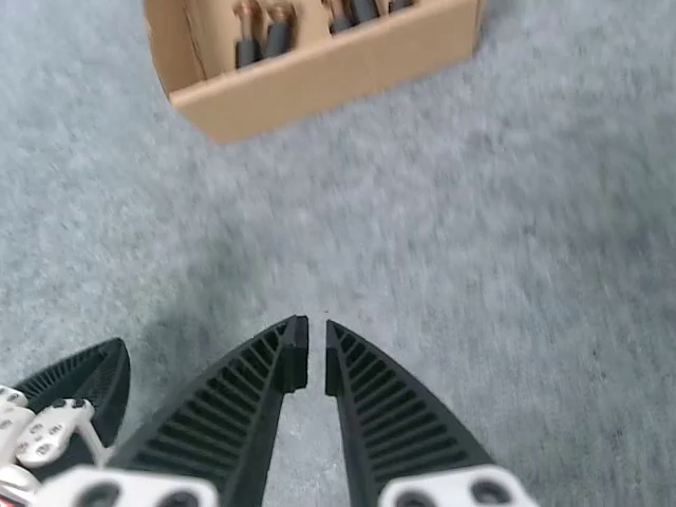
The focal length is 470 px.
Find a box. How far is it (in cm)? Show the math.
Location: (317, 79)
Endpoints: (156, 71), (435, 71)
Apparent span = 435 - 156 = 279 px
True span ≈ 17.7 cm
Distance = focal length * true span / apparent span = 470 * 17.7 / 279 = 29.8 cm
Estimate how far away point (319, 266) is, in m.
0.317
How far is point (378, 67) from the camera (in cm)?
29.6
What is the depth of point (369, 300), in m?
0.307
